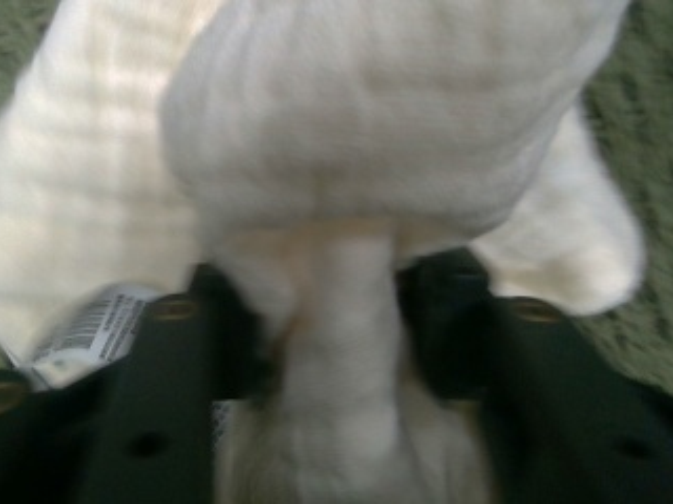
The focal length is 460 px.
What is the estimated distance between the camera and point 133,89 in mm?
87

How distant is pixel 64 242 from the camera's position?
9.1cm

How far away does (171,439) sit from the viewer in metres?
0.050

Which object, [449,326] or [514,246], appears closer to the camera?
[449,326]

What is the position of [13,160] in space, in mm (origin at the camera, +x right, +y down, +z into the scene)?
(-72, -21, 96)

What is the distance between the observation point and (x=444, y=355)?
79 millimetres

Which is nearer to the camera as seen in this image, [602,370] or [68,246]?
[602,370]

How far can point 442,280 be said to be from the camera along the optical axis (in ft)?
0.269

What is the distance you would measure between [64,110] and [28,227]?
2.5 cm

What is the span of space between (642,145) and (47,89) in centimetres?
13.8

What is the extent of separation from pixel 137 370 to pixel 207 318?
0.016 meters

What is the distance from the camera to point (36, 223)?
8.9 cm

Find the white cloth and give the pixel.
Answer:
(358,135)

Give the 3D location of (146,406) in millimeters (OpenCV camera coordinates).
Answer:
(-24, 19, 55)

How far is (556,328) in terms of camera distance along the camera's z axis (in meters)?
0.073

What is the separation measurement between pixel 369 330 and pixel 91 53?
7.4 cm

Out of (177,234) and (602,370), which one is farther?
(177,234)

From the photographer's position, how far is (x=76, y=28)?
0.291 ft
